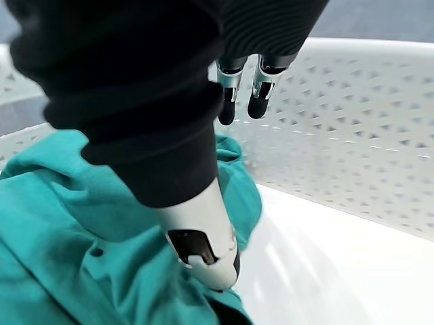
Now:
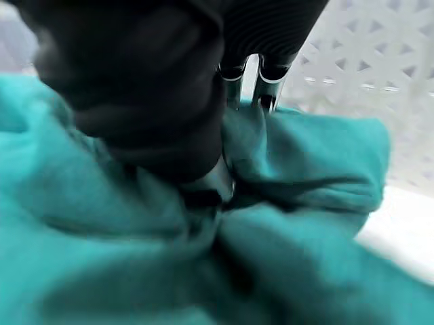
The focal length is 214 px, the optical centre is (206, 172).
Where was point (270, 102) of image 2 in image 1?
on the gripper
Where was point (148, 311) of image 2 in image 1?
[125, 240]
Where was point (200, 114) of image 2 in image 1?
on the gripper
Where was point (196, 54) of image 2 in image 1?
on the gripper
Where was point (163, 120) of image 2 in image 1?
on the gripper
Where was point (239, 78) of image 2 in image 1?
on the gripper
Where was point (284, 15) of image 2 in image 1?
on the gripper
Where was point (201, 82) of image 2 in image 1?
on the gripper
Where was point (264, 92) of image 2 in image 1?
on the gripper
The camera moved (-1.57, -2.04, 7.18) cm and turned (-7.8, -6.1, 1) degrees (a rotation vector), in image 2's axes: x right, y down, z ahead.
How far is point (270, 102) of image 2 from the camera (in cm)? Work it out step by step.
Same point in image 1: it moves with the camera, so can't triangulate
Depth ≈ 11.2 cm
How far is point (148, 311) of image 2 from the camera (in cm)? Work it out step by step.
Same point in image 1: (125, 240)
Lens distortion: small
Corrected for the turn = (125, 240) rotated by (7.8, 6.1, -1) degrees = (153, 209)
Disparity in y = 209 − 311 = -102 px
Pixels from centre = 209 − 172 = 37 px
Depth = (focal length × move down − pixels from centre × move ahead) ÷ disparity = (214 × (-2.04) − 37 × 7.18) ÷ (-102) = (-436.56 − 265.66) ÷ (-102) = -702.22 ÷ (-102) = 6.9 cm
